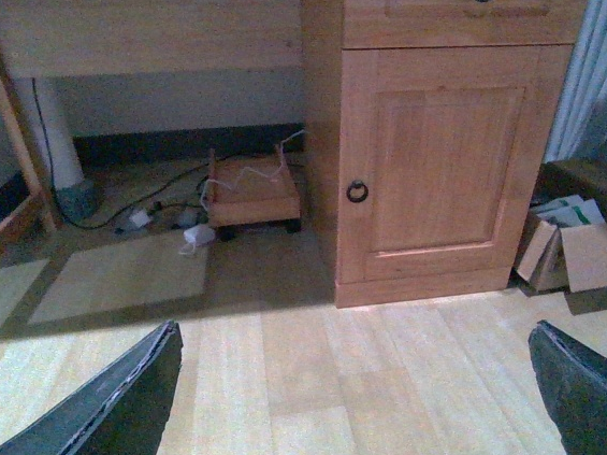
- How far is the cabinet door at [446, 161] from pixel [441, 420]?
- approx. 46.9 cm
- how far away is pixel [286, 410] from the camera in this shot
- approx. 71.3 cm
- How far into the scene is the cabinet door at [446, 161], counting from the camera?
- approx. 82.6 cm
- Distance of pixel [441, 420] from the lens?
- approx. 68.4 cm
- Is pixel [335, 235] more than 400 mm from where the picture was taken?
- yes
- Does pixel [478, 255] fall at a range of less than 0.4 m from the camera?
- no
